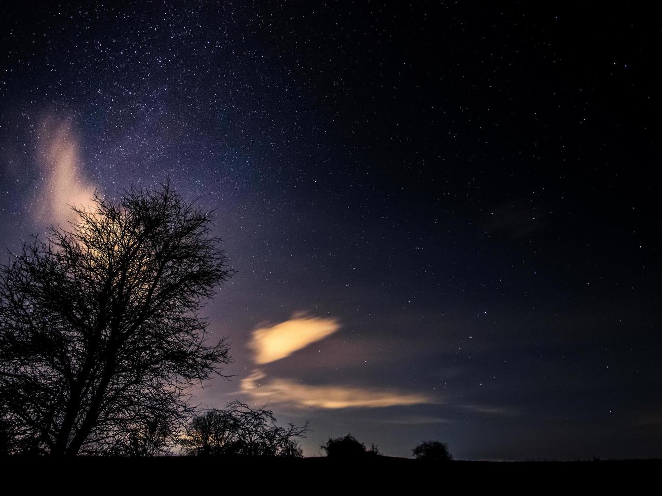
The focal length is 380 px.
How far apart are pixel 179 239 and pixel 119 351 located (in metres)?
3.04

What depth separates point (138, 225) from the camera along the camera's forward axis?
9521mm

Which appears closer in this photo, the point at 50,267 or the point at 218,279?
the point at 50,267

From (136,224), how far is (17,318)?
315 cm

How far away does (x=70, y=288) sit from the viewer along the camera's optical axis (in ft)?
26.0

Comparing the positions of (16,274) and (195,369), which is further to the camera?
(195,369)

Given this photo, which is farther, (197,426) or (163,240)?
(163,240)

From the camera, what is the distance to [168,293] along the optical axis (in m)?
9.25

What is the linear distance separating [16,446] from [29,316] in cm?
239

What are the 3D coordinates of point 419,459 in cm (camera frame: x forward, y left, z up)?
(453, -104, -251)

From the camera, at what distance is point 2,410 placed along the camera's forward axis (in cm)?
691

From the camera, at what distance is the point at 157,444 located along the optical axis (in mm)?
8358

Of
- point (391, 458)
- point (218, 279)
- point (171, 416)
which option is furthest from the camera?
point (218, 279)

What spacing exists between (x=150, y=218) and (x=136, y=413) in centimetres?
460

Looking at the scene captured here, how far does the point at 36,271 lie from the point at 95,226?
182 centimetres

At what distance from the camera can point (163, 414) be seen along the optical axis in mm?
8328

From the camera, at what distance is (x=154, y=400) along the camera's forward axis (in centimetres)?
831

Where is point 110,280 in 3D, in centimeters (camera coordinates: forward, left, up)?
(857, 499, -74)

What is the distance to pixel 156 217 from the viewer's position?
974 cm

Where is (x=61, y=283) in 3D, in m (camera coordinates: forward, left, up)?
(7.86, 5.60, -0.74)

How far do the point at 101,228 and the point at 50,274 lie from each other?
175cm

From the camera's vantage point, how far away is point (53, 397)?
292 inches

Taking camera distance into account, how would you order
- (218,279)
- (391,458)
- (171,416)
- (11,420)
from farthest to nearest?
(218,279)
(171,416)
(11,420)
(391,458)
